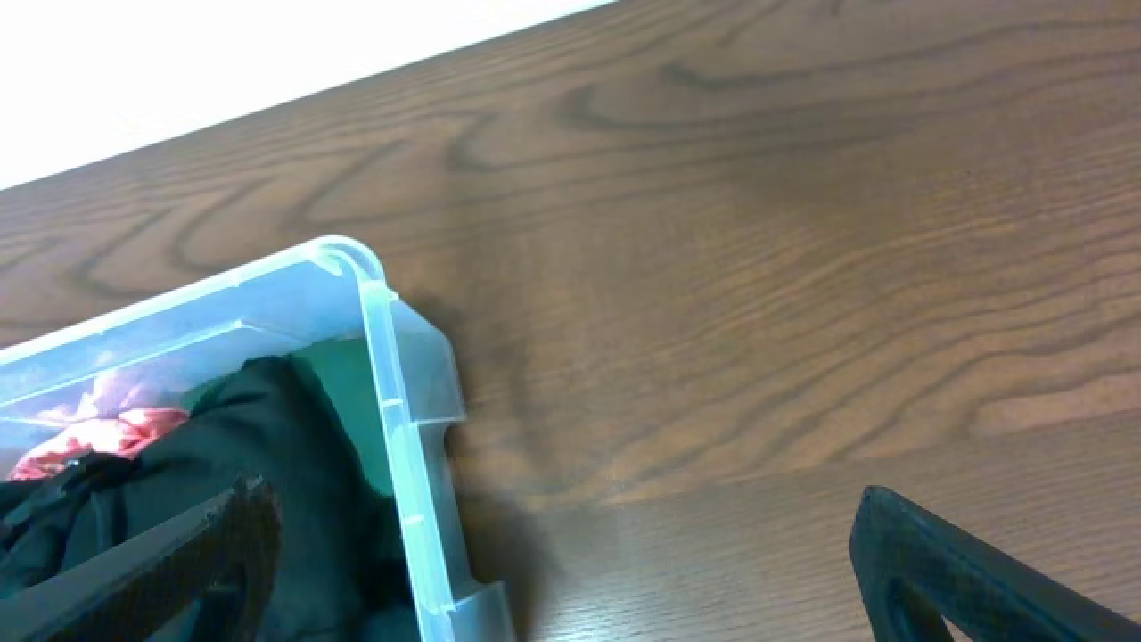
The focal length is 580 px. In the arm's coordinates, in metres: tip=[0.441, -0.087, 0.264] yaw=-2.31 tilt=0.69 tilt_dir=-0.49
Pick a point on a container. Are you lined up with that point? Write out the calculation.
Container: at (311, 295)
Going straight down, the gripper lands at: (654, 480)
Error right in the image ≈ -0.181 m
Error up in the image ≈ 0.099 m
Image right, in the arm's axes = (cos(yaw), sin(yaw)) = (cos(-2.31), sin(-2.31)) = (-0.674, -0.739)
Image up, in the arm's axes = (-sin(yaw), cos(yaw)) = (0.739, -0.674)
Move = error right × image right + error up × image up = -0.181 × (-0.674, -0.739) + 0.099 × (0.739, -0.674) = (0.195, 0.067) m
New position = tip + move = (0.441, -0.087) + (0.195, 0.067) = (0.636, -0.020) m
Length of the move = √(0.195² + 0.067²) = 0.206 m
Lined up (within 0.02 m)? 0.206 ≥ 0.02, so no
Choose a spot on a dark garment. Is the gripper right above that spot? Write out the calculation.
Dark garment: at (262, 430)
Going straight down, the gripper lands at: (654, 480)
Error right in the image ≈ -0.217 m
Error up in the image ≈ 0.026 m
Image right, in the arm's axes = (cos(yaw), sin(yaw)) = (cos(-2.31), sin(-2.31)) = (-0.674, -0.739)
Image up, in the arm's axes = (-sin(yaw), cos(yaw)) = (0.739, -0.674)
Move = error right × image right + error up × image up = -0.217 × (-0.674, -0.739) + 0.026 × (0.739, -0.674) = (0.165, 0.143) m
New position = tip + move = (0.441, -0.087) + (0.165, 0.143) = (0.606, 0.056) m
Length of the move = √(0.165² + 0.143²) = 0.218 m
Lined up (within 0.02 m)? 0.218 ≥ 0.02, so no
